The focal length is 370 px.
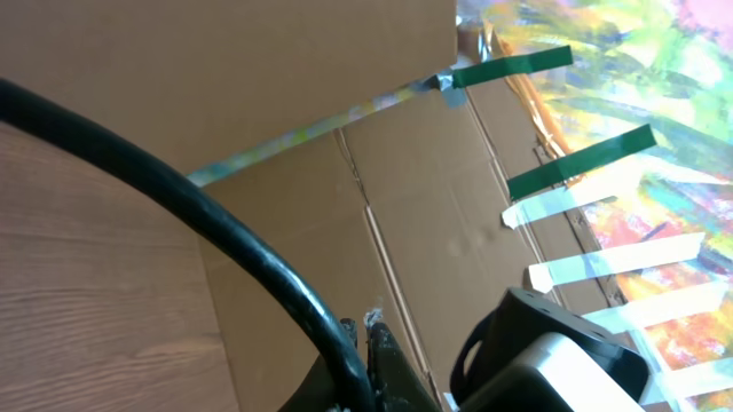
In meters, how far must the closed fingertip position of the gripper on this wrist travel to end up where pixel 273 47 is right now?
0.604

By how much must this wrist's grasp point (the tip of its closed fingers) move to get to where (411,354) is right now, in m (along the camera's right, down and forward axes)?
(0.096, 0.284, 0.704)

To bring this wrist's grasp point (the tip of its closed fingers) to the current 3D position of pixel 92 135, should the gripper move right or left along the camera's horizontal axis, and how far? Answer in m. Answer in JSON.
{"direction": "left", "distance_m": 0.040}

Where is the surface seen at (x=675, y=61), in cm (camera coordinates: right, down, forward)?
(68.6, -32.4, 82.1)

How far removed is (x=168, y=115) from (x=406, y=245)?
54.2cm

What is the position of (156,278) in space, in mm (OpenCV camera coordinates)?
(-432, 148, 756)

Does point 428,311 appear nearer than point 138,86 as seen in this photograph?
No

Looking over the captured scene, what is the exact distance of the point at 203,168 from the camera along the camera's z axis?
2.982 ft

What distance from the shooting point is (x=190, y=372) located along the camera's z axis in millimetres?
747

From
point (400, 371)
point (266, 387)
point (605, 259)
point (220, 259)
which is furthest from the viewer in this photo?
point (220, 259)

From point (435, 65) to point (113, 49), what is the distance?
596 millimetres

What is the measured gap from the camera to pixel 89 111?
1.954 feet

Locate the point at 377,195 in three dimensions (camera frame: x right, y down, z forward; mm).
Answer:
(23, -27, 876)

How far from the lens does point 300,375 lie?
83.4 centimetres

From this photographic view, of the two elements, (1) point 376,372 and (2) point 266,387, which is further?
(2) point 266,387

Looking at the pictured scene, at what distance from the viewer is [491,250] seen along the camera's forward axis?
2.661 ft

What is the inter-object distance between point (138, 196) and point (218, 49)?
0.412 meters

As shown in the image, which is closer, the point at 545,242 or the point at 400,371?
the point at 400,371

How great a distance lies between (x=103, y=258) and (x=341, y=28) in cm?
57.8

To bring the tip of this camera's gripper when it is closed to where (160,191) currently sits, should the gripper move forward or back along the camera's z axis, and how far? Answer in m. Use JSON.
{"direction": "back", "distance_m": 0.038}

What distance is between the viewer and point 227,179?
0.961 m

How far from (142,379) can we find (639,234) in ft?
3.265

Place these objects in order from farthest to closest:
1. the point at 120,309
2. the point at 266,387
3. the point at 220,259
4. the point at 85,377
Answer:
1. the point at 220,259
2. the point at 266,387
3. the point at 120,309
4. the point at 85,377

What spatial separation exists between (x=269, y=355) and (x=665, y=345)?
0.826 metres

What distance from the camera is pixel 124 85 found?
1.869 ft

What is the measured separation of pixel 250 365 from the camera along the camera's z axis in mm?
861

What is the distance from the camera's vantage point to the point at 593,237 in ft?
2.566
